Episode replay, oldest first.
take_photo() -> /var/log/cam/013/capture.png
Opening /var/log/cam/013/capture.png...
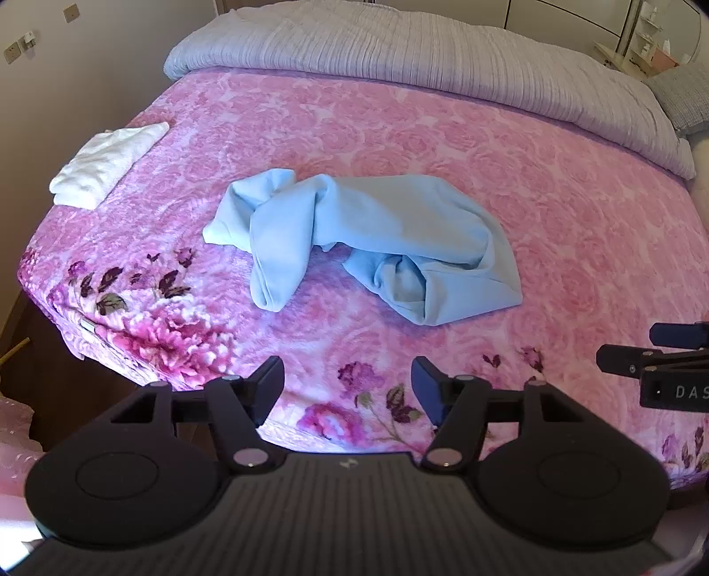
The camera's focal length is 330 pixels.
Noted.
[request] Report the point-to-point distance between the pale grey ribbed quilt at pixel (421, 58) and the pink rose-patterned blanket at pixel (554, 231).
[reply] around 63.3 centimetres
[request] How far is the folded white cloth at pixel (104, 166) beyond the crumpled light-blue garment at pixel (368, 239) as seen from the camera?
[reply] around 16.0 centimetres
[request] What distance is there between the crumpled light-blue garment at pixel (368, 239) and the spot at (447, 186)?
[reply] around 25.2 centimetres
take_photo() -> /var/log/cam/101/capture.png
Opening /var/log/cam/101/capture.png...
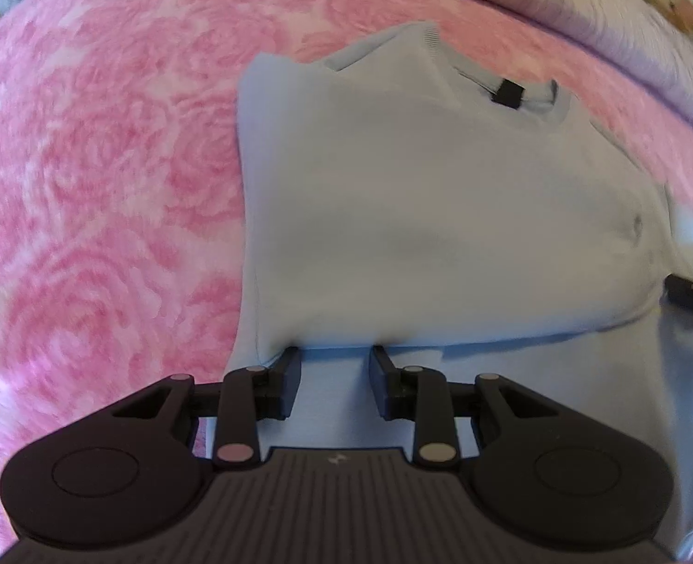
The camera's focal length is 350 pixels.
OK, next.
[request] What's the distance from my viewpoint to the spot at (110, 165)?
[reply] around 18.6 centimetres
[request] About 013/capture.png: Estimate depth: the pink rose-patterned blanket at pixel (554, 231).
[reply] around 57.9 centimetres
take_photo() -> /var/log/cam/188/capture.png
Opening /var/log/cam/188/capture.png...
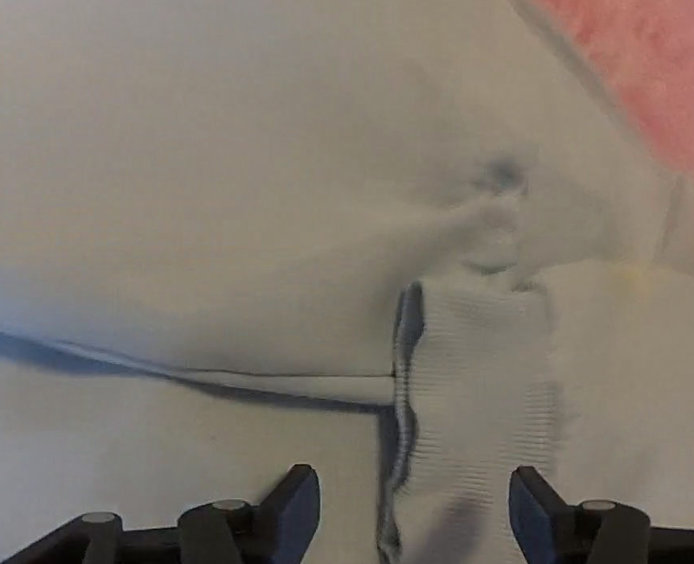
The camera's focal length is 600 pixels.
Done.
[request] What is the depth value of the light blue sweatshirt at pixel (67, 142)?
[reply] around 16.1 centimetres
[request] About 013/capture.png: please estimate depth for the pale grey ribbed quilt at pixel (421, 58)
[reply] around 78.5 centimetres
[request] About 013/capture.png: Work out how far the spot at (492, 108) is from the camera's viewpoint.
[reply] around 80.0 centimetres
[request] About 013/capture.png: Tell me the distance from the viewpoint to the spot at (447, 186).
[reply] around 59.4 centimetres
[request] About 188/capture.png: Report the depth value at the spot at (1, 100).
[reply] around 15.6 centimetres
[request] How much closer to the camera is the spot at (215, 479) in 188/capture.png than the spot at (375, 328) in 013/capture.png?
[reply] 32.7 centimetres
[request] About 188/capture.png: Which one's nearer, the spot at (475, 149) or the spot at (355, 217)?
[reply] the spot at (355, 217)
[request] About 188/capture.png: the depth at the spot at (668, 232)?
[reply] around 25.8 centimetres
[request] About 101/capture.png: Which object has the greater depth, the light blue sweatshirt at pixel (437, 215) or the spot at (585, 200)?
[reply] the spot at (585, 200)
